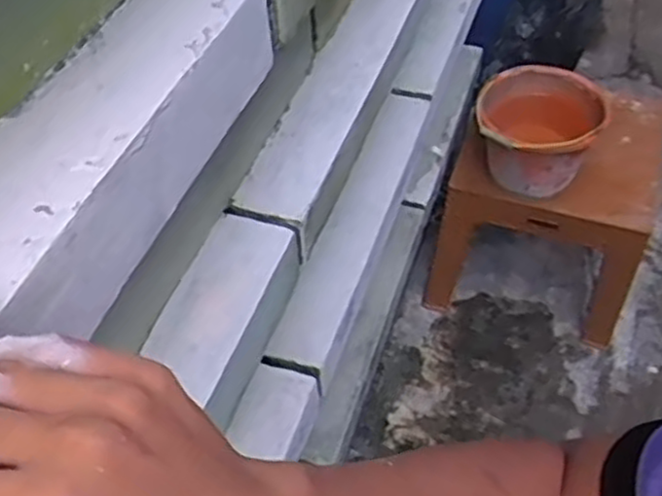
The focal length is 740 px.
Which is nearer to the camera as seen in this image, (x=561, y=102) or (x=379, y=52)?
(x=379, y=52)

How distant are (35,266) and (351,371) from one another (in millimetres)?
966

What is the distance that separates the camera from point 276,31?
1.973ft

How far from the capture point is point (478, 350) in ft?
6.26

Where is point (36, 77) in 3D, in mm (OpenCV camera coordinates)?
(-184, -107, 469)

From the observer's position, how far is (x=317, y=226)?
83.1cm

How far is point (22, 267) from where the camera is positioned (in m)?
0.38

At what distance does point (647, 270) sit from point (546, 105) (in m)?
0.69

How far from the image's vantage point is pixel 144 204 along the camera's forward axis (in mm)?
463

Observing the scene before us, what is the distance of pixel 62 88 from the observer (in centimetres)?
47.1

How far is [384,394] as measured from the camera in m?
1.84

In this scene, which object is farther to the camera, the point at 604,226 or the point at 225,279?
the point at 604,226

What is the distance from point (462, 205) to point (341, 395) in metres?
0.67

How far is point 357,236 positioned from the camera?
115.0 centimetres

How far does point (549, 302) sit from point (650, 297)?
260mm

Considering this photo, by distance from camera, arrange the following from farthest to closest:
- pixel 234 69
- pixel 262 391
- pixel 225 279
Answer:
1. pixel 262 391
2. pixel 225 279
3. pixel 234 69

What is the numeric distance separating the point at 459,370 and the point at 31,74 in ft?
5.09

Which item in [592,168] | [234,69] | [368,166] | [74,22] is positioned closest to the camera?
[74,22]

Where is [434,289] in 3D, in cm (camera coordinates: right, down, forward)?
(29.1, 11.6, 207.7)

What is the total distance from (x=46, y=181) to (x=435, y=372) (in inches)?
61.12

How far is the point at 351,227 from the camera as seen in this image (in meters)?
1.15

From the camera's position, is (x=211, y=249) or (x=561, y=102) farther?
(x=561, y=102)

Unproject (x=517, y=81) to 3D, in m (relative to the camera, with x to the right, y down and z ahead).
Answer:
(0.398, -0.357, 1.576)
